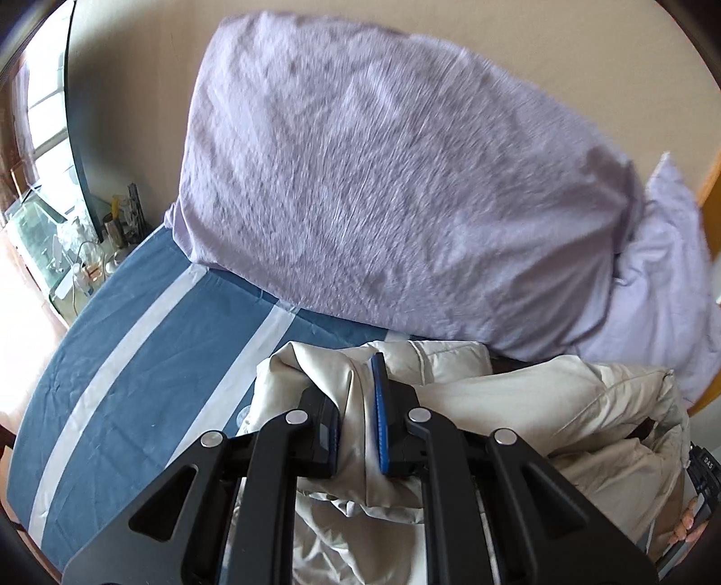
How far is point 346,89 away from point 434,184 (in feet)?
0.388

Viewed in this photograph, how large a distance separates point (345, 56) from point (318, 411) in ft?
0.891

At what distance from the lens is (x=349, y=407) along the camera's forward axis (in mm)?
93

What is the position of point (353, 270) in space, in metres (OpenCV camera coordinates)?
(-0.006, -0.022, 0.279)

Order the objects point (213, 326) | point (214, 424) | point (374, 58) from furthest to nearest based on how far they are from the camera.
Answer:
point (213, 326) > point (214, 424) > point (374, 58)

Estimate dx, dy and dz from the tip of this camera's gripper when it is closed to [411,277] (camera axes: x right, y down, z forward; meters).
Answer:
(0.050, -0.049, 0.133)

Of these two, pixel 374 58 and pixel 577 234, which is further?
pixel 577 234

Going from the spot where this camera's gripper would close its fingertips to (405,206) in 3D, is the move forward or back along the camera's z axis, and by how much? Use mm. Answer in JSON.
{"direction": "forward", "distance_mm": 103}

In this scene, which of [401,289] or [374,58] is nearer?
[374,58]

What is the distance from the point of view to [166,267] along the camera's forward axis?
30.0cm

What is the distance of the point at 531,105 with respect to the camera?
0.173 meters

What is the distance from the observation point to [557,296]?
0.259m

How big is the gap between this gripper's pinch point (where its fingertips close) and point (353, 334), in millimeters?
183

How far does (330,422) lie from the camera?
82 millimetres

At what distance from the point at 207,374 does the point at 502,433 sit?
0.262 metres

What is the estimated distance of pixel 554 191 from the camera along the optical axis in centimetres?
20.6

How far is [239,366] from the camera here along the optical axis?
25.3 centimetres

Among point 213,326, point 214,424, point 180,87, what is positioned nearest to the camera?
point 214,424

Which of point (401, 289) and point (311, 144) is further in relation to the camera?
point (401, 289)

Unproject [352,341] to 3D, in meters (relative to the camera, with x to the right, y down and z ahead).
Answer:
(-0.008, 0.054, 0.307)

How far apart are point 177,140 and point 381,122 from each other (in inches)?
19.66

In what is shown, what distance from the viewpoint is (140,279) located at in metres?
0.277

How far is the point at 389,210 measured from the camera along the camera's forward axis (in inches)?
9.32

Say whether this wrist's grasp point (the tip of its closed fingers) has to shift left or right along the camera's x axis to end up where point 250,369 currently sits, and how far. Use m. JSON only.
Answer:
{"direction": "left", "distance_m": 0.110}

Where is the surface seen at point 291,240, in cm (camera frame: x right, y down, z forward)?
(-7.1, -5.3, 27.6)

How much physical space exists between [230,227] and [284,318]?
0.394 ft

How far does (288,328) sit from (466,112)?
279mm
